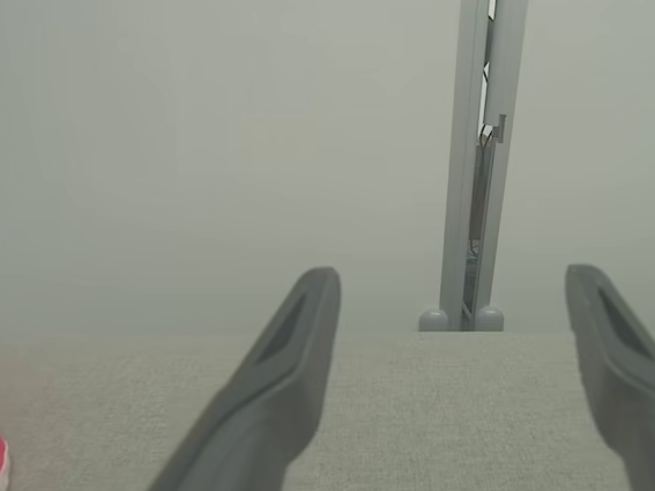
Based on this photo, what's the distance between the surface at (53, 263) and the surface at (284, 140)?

32.4 centimeters.

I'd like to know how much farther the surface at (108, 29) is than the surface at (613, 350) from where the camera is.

58.2 centimeters.

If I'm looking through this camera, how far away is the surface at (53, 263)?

77.3 centimeters.

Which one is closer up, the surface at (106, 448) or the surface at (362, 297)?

The surface at (106, 448).

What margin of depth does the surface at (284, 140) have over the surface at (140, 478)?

36.4 centimeters.

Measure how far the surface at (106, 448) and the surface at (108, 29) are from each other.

47.5 centimeters.

